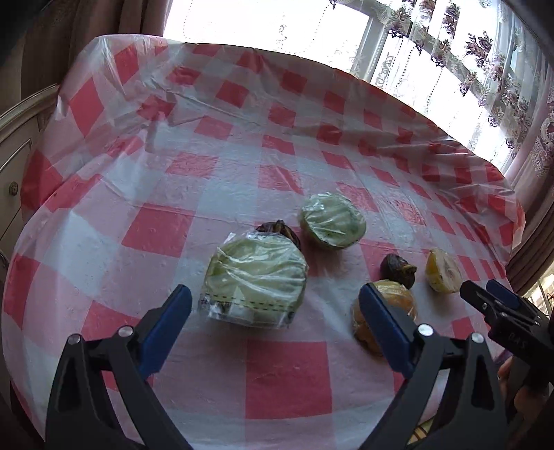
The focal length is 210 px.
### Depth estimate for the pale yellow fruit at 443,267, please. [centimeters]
~18.2 centimetres.

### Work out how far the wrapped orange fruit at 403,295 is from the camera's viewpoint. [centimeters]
~13.8 centimetres.

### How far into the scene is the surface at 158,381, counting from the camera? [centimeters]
~8.8 centimetres.

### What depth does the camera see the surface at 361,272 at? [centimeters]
~18.9 centimetres.

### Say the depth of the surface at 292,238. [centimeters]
~16.8 centimetres.

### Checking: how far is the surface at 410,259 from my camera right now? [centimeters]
~22.1 centimetres.

